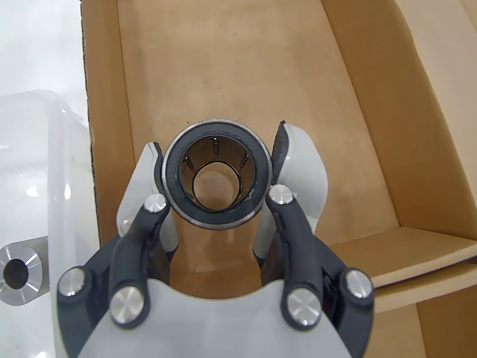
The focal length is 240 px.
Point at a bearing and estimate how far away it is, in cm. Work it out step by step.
Position in the image: (170, 177)
Edges: (196, 226), (235, 122)
Size in pixels = √((235 − 196)² + (226 − 122)²) = 111 px
True size ≈ 5.0 cm
Depth = focal length × true size / size in pixels = 240 × 5.0 / 111 = 10.8 cm
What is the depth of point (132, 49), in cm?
22.1
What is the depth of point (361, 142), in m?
0.194
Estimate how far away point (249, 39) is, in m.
0.219
